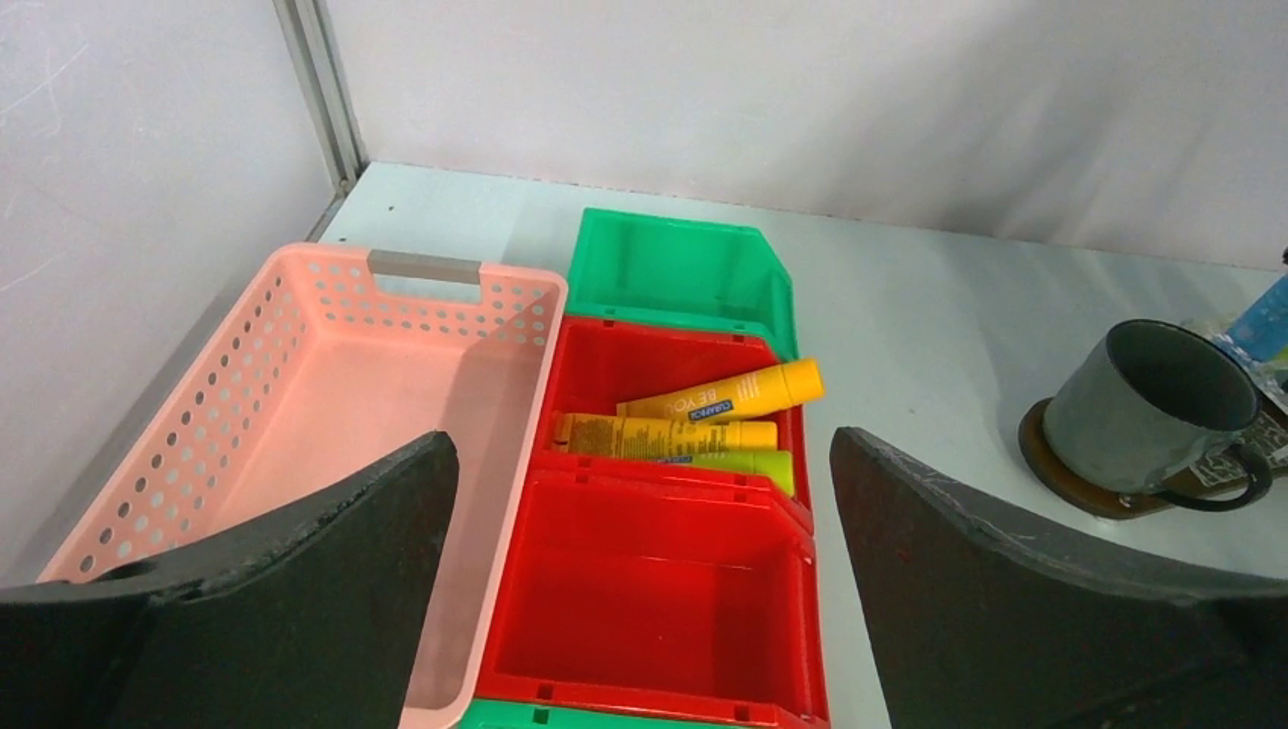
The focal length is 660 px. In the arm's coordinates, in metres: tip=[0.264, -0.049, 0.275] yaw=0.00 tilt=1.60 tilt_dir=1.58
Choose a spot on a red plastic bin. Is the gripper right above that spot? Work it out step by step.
Red plastic bin: pixel (655, 621)
Spot straight below the gripper: (615, 692)
Gap right in the image ≈ 0.024 m
Gap up in the image ≈ 0.060 m
Image right, in the arm's axes = (cos(yaw), sin(yaw)) = (cos(0.00), sin(0.00)) = (1.000, 0.000)
Image up, in the arm's axes = (-sin(yaw), cos(yaw)) = (0.000, 1.000)
Move = gap right * image right + gap up * image up = 0.024 * (1.000, 0.000) + 0.060 * (0.000, 1.000) = (0.024, 0.060) m
Target = tip + move = (0.264, -0.049) + (0.024, 0.060) = (0.288, 0.011) m
Distance to move = sqrt(0.024^2 + 0.060^2) = 0.065 m
Lined up (within 0.02 m)? 0.065 >= 0.02, so no
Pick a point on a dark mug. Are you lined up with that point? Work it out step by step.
Dark mug: pixel (1120, 426)
Spot straight below the gripper: (615, 692)
Gap right in the image ≈ 0.312 m
Gap up in the image ≈ 0.159 m
Image right, in the arm's axes = (cos(yaw), sin(yaw)) = (cos(0.00), sin(0.00)) = (1.000, 0.000)
Image up, in the arm's axes = (-sin(yaw), cos(yaw)) = (0.000, 1.000)
Move = gap right * image right + gap up * image up = 0.312 * (1.000, 0.000) + 0.159 * (0.000, 1.000) = (0.312, 0.159) m
Target = tip + move = (0.264, -0.049) + (0.312, 0.159) = (0.576, 0.110) m
Distance to move = sqrt(0.312^2 + 0.159^2) = 0.350 m
Lined up (within 0.02 m)? 0.350 >= 0.02, so no
